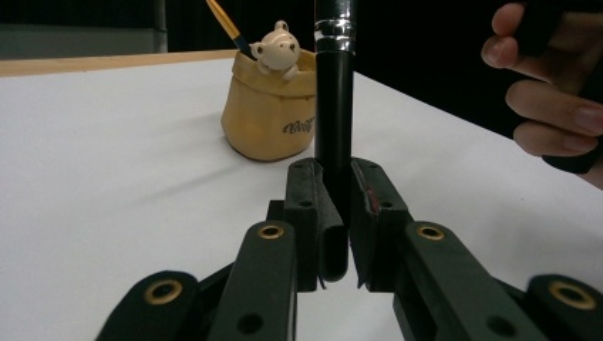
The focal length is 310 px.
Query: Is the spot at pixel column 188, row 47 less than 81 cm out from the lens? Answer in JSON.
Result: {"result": false}
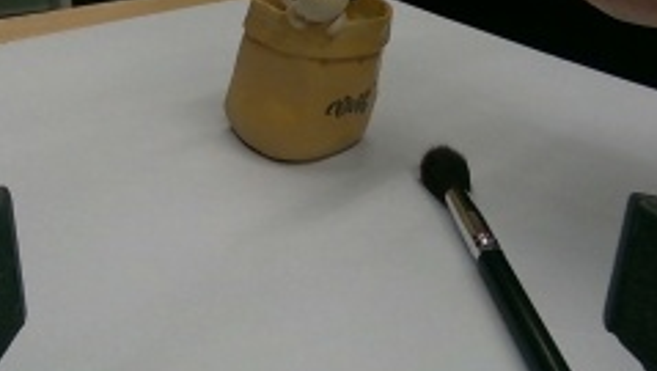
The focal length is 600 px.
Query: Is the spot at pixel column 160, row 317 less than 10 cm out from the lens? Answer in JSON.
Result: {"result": false}
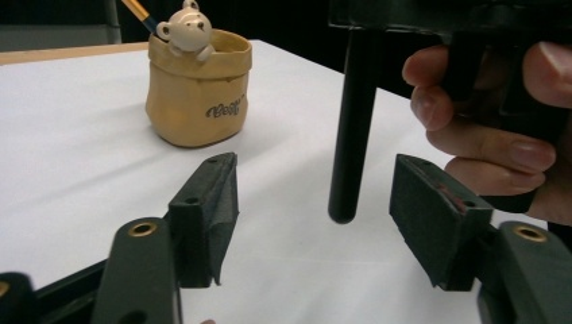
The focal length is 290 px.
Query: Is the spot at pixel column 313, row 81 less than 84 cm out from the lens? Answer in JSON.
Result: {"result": true}
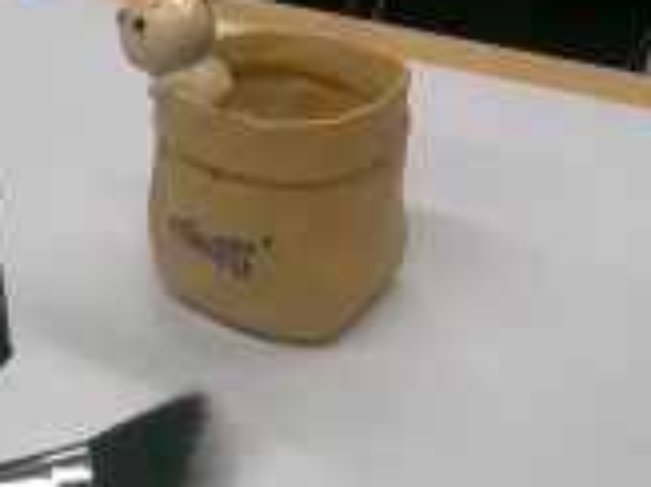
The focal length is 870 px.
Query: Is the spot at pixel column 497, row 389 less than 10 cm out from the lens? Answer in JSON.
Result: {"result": false}
